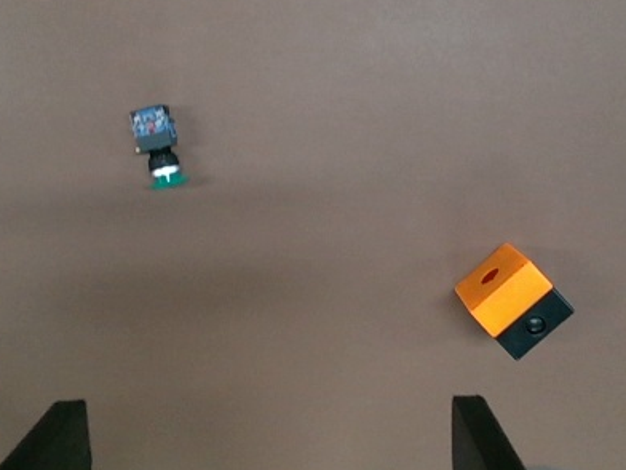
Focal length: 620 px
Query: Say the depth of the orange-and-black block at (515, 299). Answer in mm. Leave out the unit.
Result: 565
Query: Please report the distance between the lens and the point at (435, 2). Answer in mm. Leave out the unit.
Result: 575
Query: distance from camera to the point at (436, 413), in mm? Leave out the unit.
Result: 675
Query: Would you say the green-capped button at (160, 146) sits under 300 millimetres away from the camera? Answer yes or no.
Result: No.
